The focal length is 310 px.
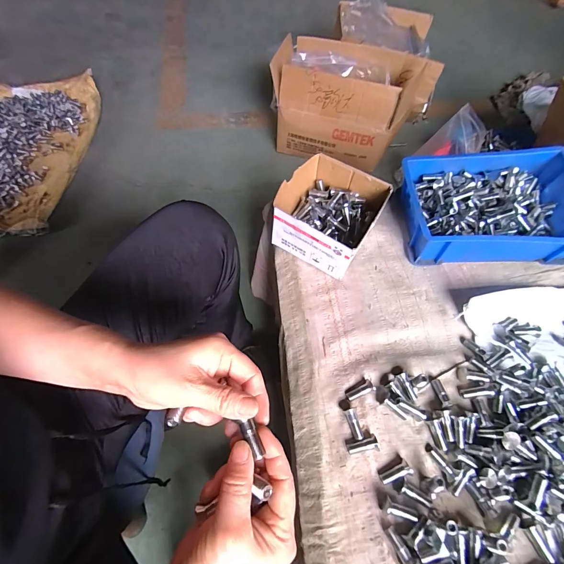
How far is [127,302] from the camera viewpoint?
0.372 m

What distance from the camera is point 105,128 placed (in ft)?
3.707

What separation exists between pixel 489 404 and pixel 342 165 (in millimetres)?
391

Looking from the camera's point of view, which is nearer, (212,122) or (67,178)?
(67,178)

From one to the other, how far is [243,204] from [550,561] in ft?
3.078

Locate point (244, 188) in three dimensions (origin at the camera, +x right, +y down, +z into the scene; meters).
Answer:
(-0.122, -0.302, 1.021)

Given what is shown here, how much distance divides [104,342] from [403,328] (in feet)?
1.232

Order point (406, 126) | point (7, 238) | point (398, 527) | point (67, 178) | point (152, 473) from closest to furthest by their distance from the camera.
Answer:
point (398, 527) → point (152, 473) → point (7, 238) → point (67, 178) → point (406, 126)

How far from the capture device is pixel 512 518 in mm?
336

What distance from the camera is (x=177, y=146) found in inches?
44.01

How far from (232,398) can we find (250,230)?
754mm

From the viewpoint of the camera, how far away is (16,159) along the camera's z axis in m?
1.041

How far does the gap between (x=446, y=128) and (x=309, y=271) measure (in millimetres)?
702

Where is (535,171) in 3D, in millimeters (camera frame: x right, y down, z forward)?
(425, -185, 528)

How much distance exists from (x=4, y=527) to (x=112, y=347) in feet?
0.402

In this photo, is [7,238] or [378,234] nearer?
[378,234]

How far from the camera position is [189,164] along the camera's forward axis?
106.5 centimetres

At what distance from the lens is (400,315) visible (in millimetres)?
460

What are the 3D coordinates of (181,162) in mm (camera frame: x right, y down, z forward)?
(-340, -407, 1066)

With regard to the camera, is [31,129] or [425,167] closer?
[425,167]

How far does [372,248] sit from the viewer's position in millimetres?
526

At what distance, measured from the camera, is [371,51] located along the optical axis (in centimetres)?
98.8

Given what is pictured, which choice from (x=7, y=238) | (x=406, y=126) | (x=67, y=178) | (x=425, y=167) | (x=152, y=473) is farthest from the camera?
(x=406, y=126)
